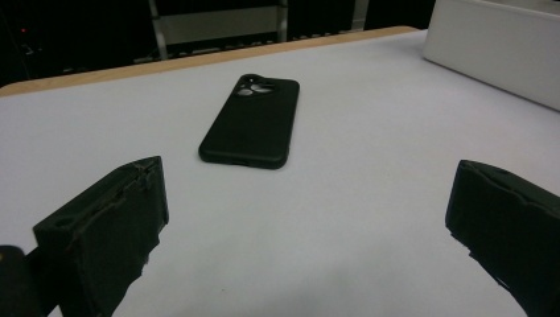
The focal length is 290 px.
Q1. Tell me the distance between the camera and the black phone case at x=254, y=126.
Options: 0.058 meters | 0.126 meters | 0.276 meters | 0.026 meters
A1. 0.276 meters

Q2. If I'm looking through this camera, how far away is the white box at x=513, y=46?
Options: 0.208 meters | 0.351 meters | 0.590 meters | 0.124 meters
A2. 0.351 meters

